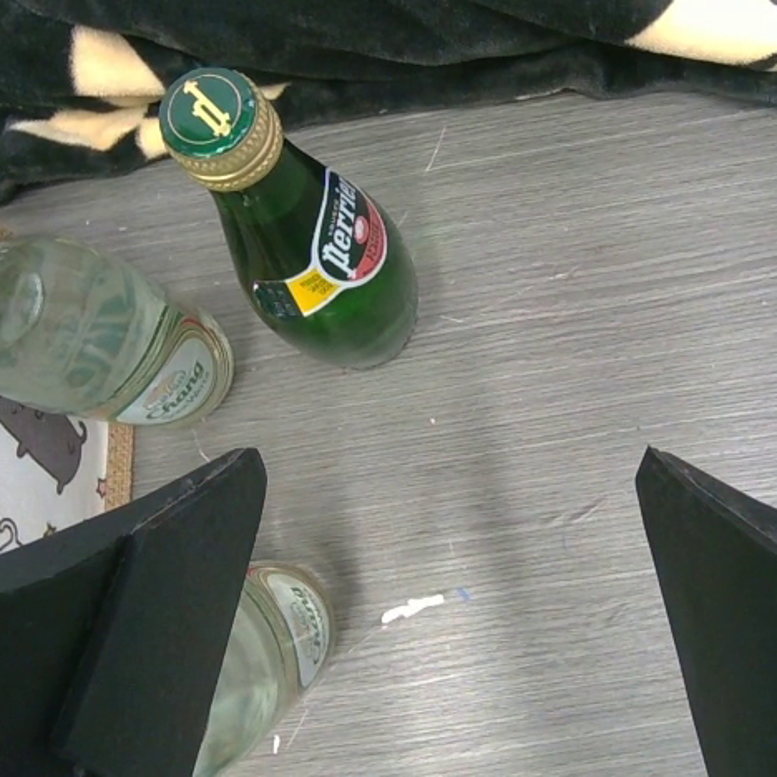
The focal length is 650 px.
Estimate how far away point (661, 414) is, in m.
0.323
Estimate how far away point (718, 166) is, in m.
0.340
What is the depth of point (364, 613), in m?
0.318
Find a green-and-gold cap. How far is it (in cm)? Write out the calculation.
Location: (221, 128)
Edges: (183, 164), (258, 89)
Size in pixels = √((258 - 183)² + (164 - 89)²) = 106 px
Real size ≈ 2.6 cm
Distance from the camera = focal length · real size / size in pixels = 650 · 2.6 / 106 = 15.9 cm
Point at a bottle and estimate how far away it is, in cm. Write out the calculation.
Location: (321, 258)
Edges: (236, 267), (331, 172)
Size in pixels = √((331 - 236)² + (267 - 172)²) = 134 px
Real size ≈ 4.4 cm
Distance from the camera = focal length · real size / size in pixels = 650 · 4.4 / 134 = 21.3 cm
